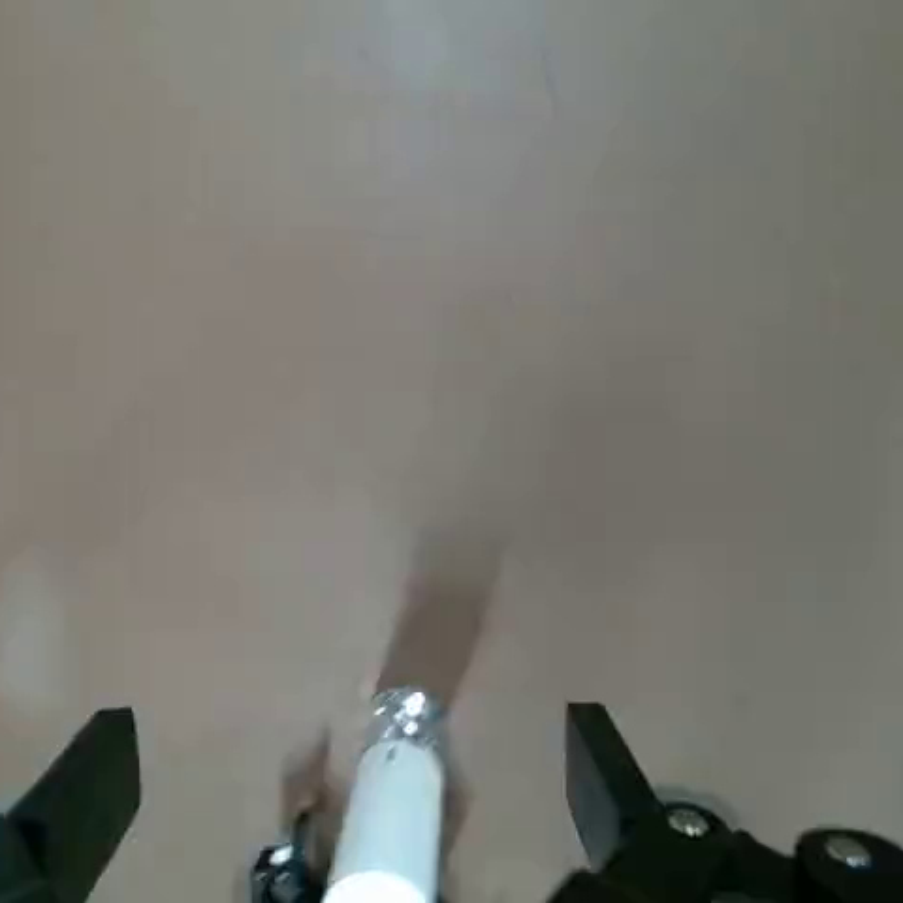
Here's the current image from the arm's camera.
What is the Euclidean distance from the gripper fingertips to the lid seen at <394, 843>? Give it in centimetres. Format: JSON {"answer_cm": 30.8}
